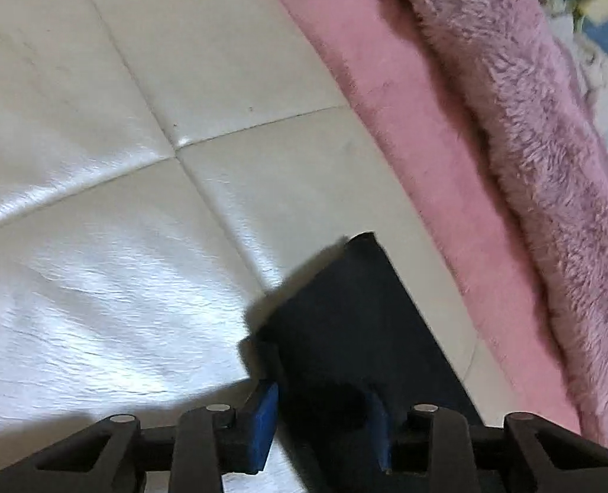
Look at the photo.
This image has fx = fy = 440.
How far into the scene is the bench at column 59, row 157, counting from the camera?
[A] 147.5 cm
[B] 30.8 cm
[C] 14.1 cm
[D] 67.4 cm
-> C
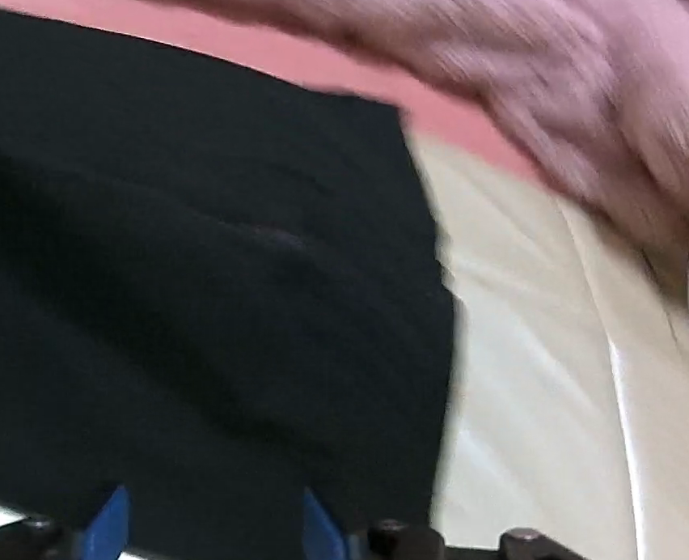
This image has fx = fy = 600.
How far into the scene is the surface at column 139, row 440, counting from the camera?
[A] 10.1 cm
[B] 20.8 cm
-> B
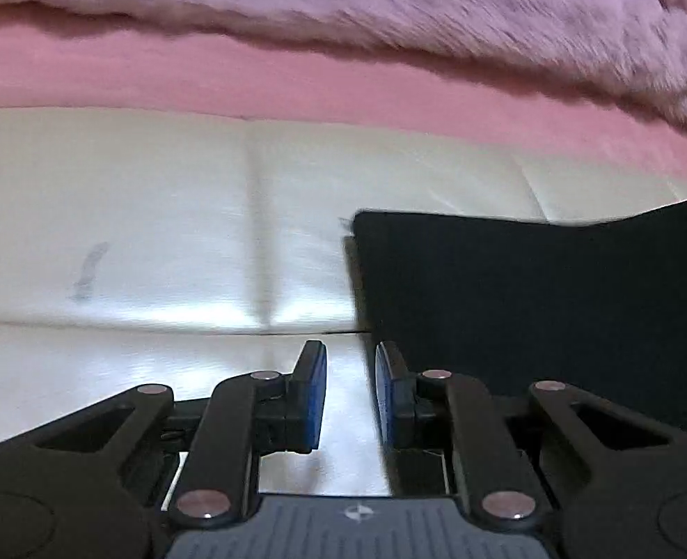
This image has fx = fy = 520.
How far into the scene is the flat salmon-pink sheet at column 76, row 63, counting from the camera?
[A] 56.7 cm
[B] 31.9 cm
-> B
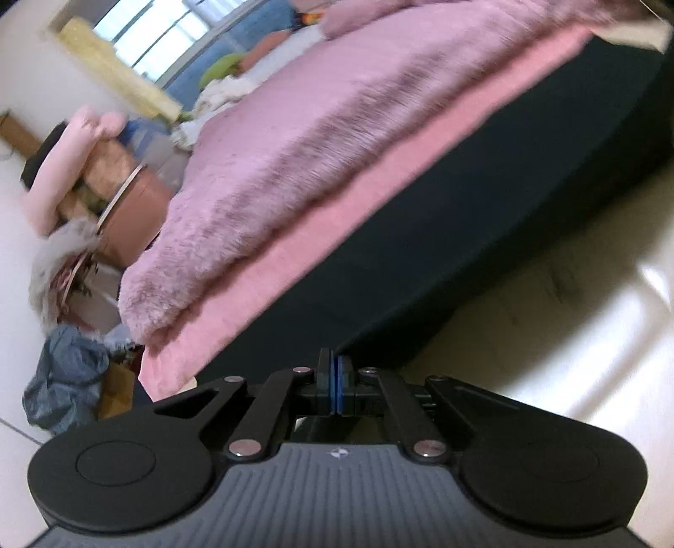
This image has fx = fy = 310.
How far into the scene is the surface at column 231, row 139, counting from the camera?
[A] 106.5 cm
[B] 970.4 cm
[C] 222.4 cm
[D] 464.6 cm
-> A
